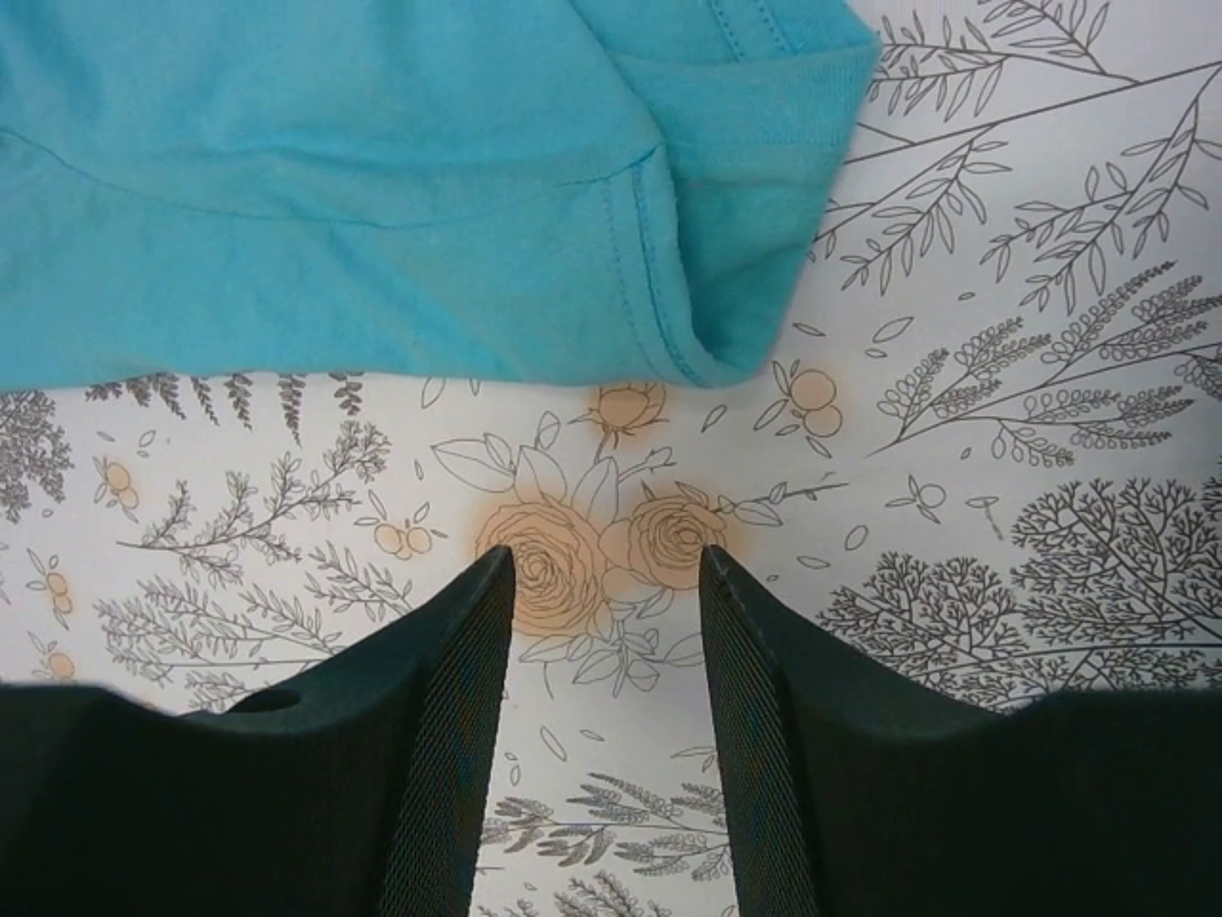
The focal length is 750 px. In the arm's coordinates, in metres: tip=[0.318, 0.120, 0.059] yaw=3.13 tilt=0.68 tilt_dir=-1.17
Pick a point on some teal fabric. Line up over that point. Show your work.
Teal fabric: at (566, 191)
Going straight down, the gripper lands at: (665, 495)
Offset right in the image ~ -0.020 m
Offset up in the image ~ 0.073 m
Image right, in the arm's axes = (cos(yaw), sin(yaw)) = (cos(3.13), sin(3.13)) = (-1.000, 0.012)
Image up, in the arm's axes = (-sin(yaw), cos(yaw)) = (-0.012, -1.000)
Move = offset right * image right + offset up * image up = -0.020 * (-1.000, 0.012) + 0.073 * (-0.012, -1.000) = (0.019, -0.073) m
Goal = tip + move = (0.318, 0.120) + (0.019, -0.073) = (0.337, 0.047) m
Length of the move = sqrt(0.019**2 + (-0.073)**2) = 0.075 m
Lined up before the move (within 0.02 m)? 0.075 >= 0.02, so no
